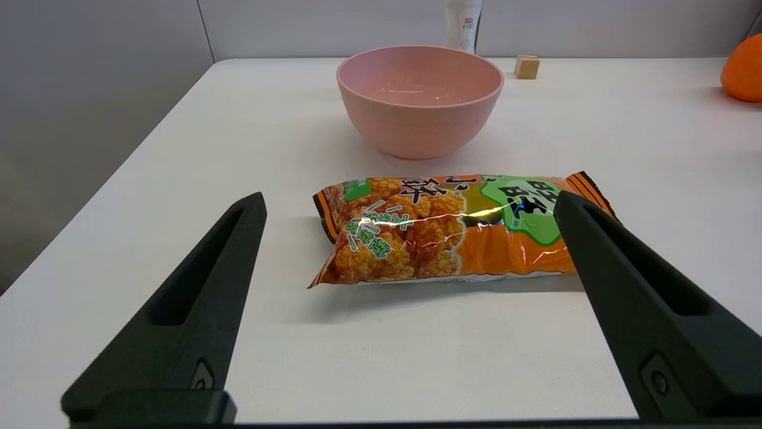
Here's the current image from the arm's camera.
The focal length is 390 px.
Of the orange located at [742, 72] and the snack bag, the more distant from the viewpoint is the orange.
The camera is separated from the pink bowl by 414 mm.
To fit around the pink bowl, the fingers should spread 125 mm.
